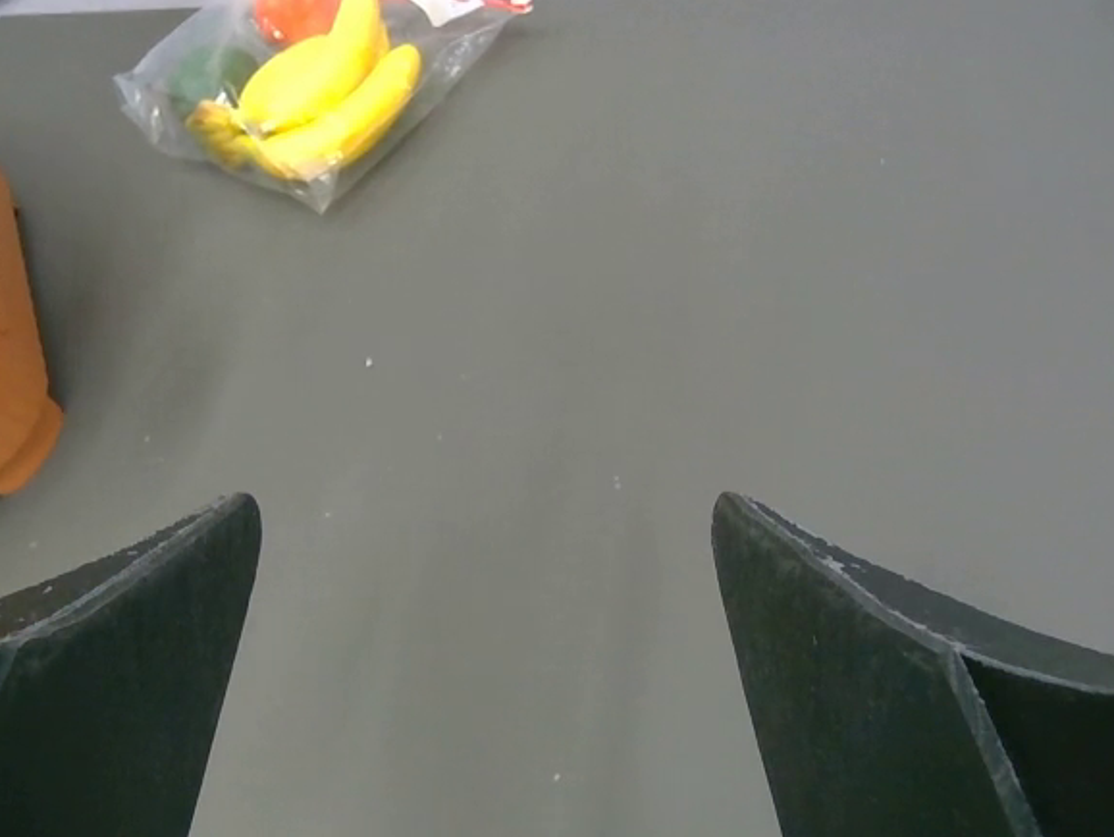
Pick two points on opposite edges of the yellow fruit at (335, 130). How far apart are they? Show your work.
True size ≈ 13.9 cm
Edge pixels: (274, 174), (419, 72)
Apparent size = √((419 - 274)² + (174 - 72)²) = 177 px
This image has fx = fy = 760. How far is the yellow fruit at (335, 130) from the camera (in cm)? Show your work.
Depth = focal length · true size / apparent size = 760 · 13.9 / 177 = 59.7 cm
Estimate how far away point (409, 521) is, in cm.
43.3
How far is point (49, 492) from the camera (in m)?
0.488
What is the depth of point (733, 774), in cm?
34.0
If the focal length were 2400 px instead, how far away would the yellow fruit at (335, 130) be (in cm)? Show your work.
Depth = focal length · true size / apparent size = 2400 · 13.9 / 177 = 188.5 cm
